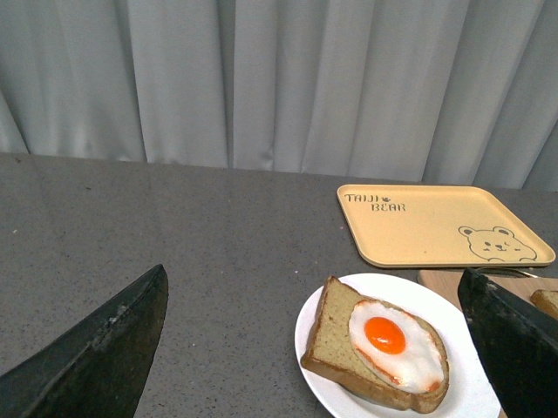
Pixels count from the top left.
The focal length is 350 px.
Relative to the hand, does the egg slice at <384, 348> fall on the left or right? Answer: right
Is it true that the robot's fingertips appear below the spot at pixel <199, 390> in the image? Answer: no
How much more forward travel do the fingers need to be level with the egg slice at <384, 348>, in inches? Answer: 6 in
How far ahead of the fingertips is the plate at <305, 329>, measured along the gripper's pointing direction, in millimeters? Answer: 180 mm
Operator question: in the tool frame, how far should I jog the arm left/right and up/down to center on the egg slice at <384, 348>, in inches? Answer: right by 4 in / down by 8 in
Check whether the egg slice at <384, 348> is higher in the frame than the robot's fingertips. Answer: no
